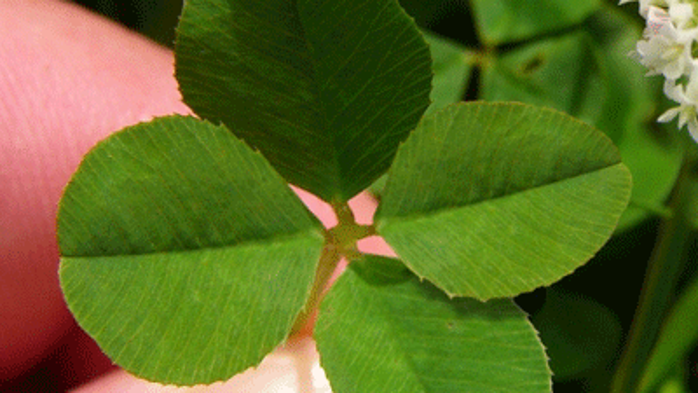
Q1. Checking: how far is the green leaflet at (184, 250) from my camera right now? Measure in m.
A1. 0.078 meters.

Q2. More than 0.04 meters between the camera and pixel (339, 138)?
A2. Yes.

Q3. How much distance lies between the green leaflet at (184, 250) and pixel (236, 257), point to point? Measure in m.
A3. 0.003 meters.

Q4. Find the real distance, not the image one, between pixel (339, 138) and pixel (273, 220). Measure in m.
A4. 0.006 meters.

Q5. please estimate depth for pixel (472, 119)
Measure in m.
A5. 0.076 meters.

